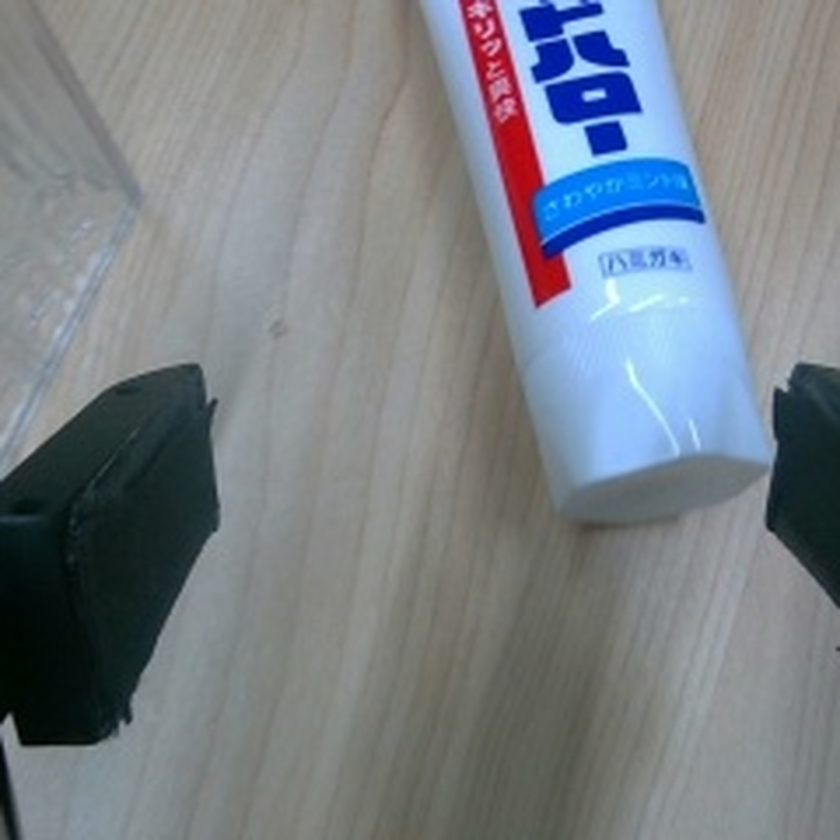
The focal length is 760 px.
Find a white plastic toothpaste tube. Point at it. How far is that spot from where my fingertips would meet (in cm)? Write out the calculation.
Where the fingertips would meet: at (505, 434), depth ≈ 11.2 cm
White plastic toothpaste tube: at (614, 285), depth ≈ 13.2 cm
Forward = object depth − fingertip depth = 13.2 − 11.2 = 2.0 cm
Right of the fingertips ≈ 2.1 cm
Down from the fingertips ≈ -2.5 cm
Total distance = √(forward² + right² + down²) = √(2.0² + 2.1² + (-2.5)²) = 3.8 cm
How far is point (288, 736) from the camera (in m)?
0.142
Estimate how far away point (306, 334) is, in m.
0.165
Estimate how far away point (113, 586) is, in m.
0.073
